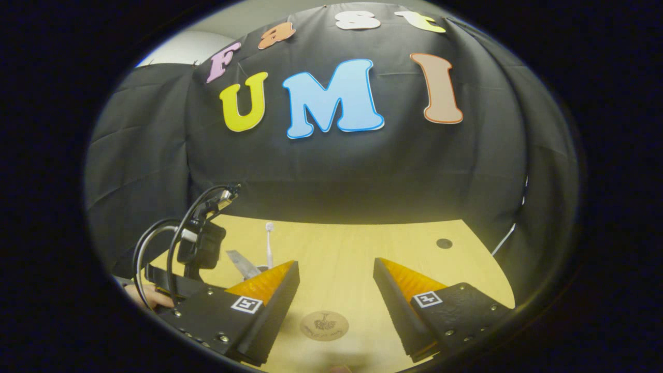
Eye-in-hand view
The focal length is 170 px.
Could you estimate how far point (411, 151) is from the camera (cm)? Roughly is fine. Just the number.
44
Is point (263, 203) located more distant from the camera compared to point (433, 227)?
Yes
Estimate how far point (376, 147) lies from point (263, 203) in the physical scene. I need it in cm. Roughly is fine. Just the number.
52
